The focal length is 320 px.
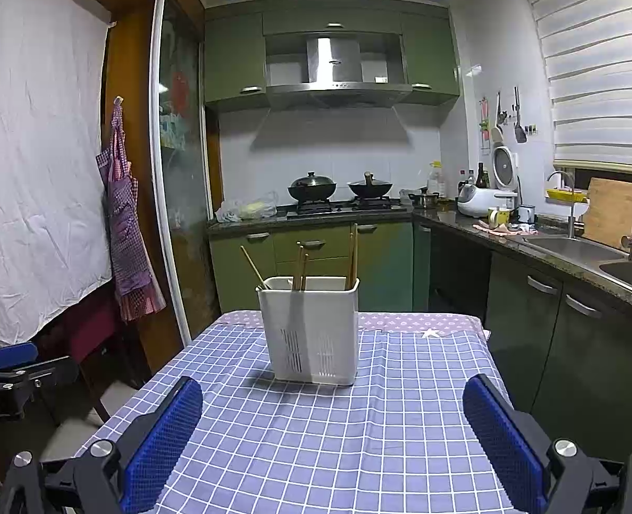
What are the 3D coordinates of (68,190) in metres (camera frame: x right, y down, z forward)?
(-0.994, -0.300, 0.996)

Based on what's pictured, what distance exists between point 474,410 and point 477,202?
66.63 inches

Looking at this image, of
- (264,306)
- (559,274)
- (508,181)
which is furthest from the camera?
(508,181)

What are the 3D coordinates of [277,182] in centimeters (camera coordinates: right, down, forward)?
(-29.3, -56.9, 239.3)

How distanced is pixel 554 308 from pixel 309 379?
0.741 metres

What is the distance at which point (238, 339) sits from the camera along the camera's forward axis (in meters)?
0.655

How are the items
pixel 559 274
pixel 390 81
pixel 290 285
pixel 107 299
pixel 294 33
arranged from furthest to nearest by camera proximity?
pixel 390 81 > pixel 294 33 > pixel 107 299 > pixel 559 274 > pixel 290 285

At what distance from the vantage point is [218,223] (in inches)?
81.87

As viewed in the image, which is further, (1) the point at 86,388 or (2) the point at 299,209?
(2) the point at 299,209

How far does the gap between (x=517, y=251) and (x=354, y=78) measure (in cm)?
166.4

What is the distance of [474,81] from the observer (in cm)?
183.0

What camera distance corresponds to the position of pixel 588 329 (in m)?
0.586

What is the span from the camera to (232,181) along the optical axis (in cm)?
237.7

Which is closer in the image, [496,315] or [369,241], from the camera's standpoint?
[496,315]

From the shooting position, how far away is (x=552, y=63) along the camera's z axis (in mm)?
1123

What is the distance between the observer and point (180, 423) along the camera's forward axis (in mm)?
91

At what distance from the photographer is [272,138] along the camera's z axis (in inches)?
91.44

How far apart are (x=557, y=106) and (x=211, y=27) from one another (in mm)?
2181

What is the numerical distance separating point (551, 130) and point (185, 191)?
2005 millimetres

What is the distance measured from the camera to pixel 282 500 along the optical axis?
0.879 feet

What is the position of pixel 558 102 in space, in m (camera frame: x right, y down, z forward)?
(1.240, -0.860, 1.192)

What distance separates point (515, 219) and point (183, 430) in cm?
173.8
